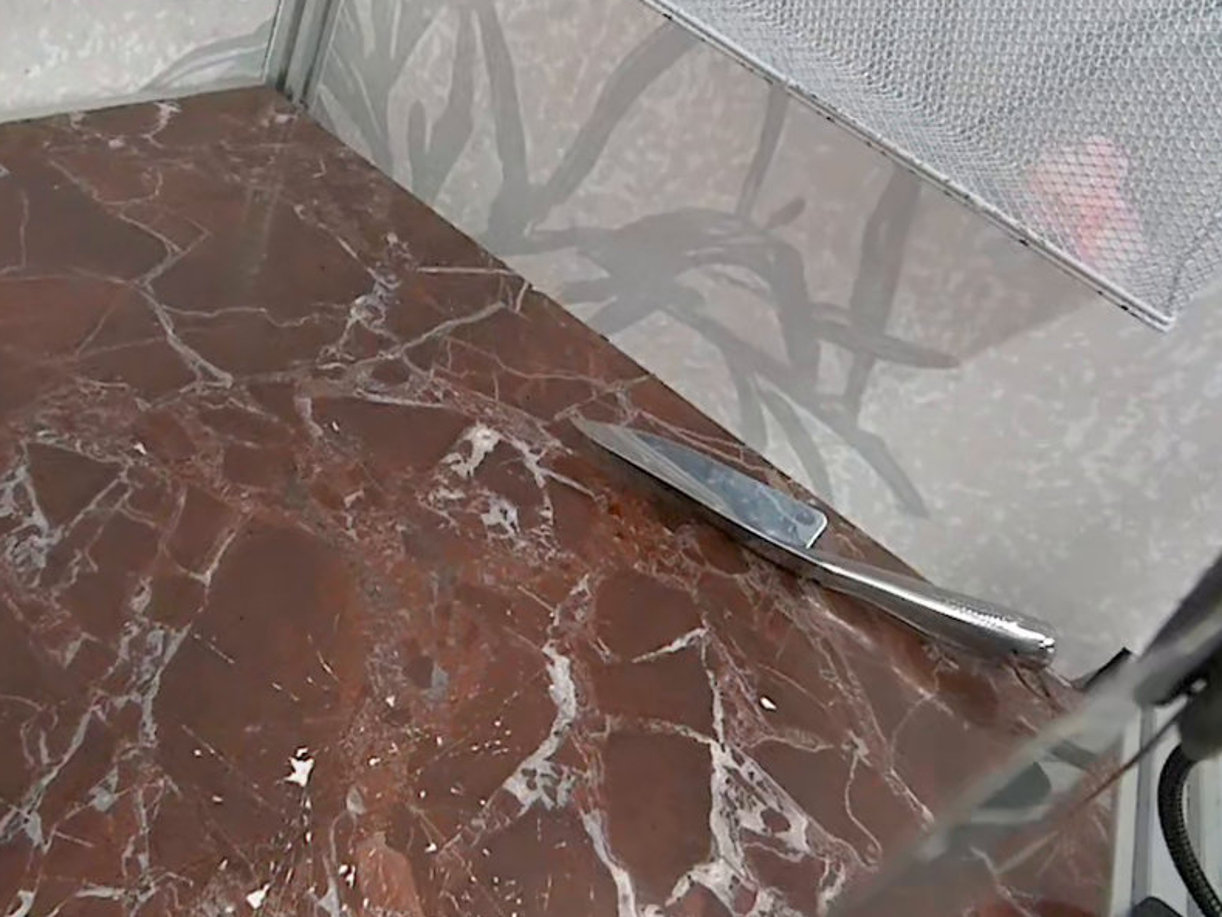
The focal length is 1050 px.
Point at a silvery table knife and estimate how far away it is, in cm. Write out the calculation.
Pixel: (741, 505)
Opposite edges: (577, 425), (1048, 660)
Span in pixels = sqrt((1048 - 577)^2 + (660 - 425)^2) = 526 px
Physical span ≈ 29.5 cm
Depth = focal length * physical span / span in pixels = 1050 * 29.5 / 526 = 58.9 cm
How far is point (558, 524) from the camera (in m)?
0.549
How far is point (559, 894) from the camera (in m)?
0.392
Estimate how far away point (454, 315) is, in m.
0.658
